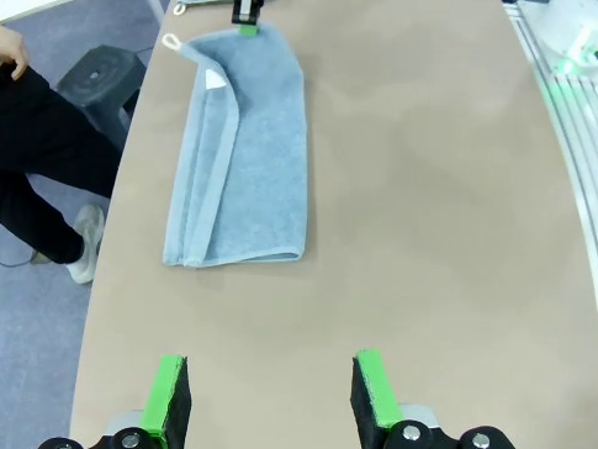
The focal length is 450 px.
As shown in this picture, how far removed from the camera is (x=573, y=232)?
470 millimetres

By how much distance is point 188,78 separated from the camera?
63.9 cm

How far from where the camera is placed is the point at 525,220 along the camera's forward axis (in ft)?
1.586

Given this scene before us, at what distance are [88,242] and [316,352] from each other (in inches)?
50.71

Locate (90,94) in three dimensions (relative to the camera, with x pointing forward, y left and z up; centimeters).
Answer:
(130.4, 66.7, 43.3)

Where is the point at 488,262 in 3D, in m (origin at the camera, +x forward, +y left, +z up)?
(0.466, -0.211, -0.039)

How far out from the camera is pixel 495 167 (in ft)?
1.703

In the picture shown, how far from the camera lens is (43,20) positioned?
2.321 m

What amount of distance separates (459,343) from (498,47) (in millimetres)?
460

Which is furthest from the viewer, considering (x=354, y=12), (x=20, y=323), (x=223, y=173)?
(x=20, y=323)

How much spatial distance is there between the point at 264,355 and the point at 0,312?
5.065ft

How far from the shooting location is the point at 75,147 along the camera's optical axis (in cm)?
99.8

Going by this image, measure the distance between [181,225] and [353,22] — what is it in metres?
0.416

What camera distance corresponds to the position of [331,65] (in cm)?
61.6

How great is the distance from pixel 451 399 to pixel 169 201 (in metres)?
0.399

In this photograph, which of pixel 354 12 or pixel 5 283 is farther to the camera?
pixel 5 283

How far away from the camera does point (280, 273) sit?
48.4 cm

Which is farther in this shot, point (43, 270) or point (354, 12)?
point (43, 270)

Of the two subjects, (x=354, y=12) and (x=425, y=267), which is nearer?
(x=425, y=267)

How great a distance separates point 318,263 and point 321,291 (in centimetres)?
3.3

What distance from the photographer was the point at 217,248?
1.639ft

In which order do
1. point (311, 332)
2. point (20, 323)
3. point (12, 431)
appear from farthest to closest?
point (20, 323), point (12, 431), point (311, 332)

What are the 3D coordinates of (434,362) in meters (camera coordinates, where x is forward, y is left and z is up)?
(0.425, -0.139, -0.137)
